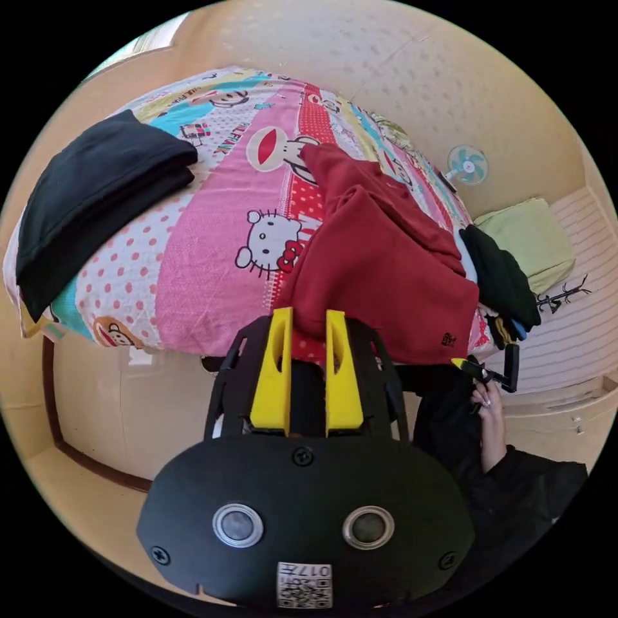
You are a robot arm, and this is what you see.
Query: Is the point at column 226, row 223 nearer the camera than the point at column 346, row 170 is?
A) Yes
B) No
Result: A
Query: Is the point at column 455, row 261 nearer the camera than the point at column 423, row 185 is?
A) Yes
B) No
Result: A
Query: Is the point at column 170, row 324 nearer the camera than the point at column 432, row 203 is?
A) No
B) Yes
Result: B
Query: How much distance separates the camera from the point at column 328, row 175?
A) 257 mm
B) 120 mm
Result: A
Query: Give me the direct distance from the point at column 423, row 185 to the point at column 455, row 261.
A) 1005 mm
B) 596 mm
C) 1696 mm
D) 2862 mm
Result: B
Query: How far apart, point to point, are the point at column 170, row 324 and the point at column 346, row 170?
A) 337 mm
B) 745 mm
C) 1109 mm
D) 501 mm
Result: A
